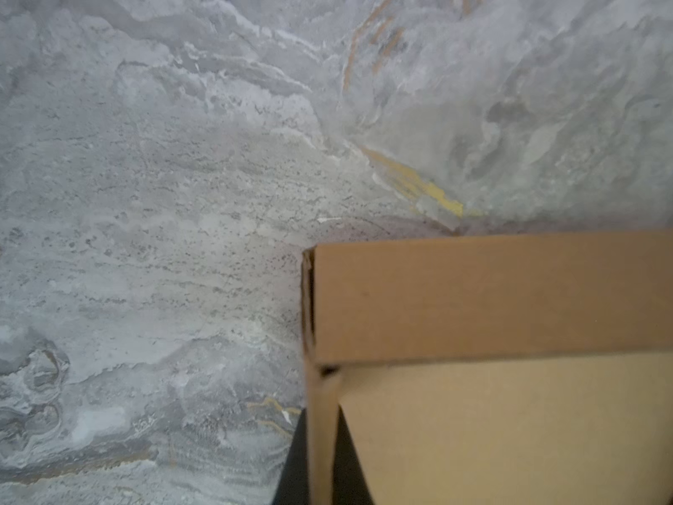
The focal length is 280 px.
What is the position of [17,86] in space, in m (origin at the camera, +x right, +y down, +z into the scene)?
(-0.137, -0.067, 0.116)

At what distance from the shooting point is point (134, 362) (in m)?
0.130

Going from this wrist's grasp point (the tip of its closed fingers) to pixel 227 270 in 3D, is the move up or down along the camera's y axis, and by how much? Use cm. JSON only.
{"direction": "up", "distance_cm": 4.6}

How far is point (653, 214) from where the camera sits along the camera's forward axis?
11.9 centimetres

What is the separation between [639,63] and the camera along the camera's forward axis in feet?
0.370

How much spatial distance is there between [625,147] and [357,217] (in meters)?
0.105

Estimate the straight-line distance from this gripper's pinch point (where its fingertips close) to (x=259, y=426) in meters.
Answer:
0.057

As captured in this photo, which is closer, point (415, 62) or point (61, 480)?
point (415, 62)

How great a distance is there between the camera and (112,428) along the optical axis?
13.5cm

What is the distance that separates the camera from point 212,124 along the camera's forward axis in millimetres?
117

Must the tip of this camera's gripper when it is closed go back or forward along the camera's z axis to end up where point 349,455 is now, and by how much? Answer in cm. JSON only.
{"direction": "back", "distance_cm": 2.3}

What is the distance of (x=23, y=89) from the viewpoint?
0.116m

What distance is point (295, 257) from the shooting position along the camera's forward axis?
123 mm

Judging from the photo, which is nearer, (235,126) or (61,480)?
(235,126)

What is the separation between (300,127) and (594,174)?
11.7cm

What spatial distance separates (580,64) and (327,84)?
94 mm

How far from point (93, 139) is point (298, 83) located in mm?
91

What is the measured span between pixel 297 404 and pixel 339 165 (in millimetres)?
103

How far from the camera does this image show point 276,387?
13.0 cm

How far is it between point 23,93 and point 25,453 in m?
0.168

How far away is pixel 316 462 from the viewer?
0.068 m

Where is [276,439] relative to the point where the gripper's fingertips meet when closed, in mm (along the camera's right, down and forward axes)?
(-23, 31, 41)

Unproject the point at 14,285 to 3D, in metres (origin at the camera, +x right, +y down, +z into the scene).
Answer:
(-0.155, 0.014, 0.126)

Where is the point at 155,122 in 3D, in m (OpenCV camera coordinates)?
(-0.077, -0.051, 0.117)

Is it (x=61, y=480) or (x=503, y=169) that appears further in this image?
(x=61, y=480)
